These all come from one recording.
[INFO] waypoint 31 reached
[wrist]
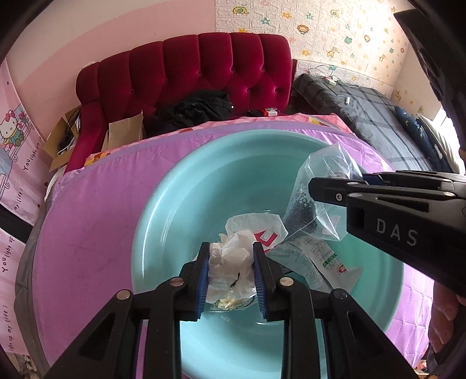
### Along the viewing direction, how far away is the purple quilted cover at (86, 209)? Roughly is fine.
24 cm

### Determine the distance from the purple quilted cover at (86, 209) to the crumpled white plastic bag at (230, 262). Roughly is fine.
28 cm

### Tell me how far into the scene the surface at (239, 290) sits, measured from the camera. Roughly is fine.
11 cm

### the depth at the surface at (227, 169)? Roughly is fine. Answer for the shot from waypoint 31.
20 cm

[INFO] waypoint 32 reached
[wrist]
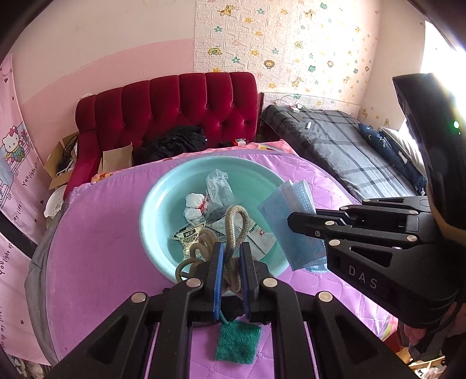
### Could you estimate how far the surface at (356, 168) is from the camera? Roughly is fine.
92 cm

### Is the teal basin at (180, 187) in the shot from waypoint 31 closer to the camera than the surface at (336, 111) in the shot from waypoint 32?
Yes

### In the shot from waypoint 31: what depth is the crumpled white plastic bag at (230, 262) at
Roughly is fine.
11 cm

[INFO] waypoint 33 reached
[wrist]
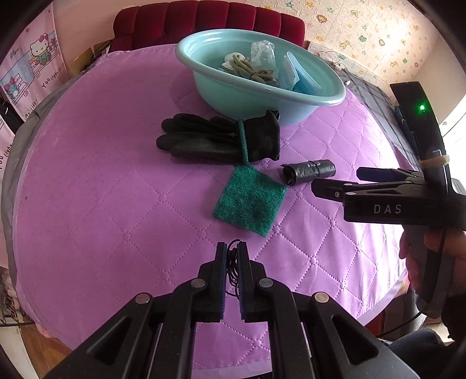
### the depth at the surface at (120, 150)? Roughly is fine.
20 cm

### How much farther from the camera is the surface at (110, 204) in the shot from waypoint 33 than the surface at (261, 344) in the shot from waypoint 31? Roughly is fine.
3 cm

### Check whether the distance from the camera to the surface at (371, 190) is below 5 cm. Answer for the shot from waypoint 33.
No

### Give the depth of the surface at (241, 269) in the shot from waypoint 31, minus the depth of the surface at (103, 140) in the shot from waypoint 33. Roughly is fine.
-10 cm

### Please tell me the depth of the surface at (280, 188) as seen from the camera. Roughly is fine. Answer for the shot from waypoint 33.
21 cm

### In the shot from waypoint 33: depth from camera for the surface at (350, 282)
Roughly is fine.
18 cm

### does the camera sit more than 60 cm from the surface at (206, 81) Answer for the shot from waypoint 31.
Yes

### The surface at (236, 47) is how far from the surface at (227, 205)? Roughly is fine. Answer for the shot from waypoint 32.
122 cm

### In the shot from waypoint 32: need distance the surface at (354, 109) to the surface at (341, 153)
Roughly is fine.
130 cm

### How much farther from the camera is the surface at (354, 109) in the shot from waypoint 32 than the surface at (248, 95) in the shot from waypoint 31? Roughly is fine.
71 cm

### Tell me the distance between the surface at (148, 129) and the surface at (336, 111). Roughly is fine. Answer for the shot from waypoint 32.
182 cm

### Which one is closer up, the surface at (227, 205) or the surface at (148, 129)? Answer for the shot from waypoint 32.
The surface at (227, 205)

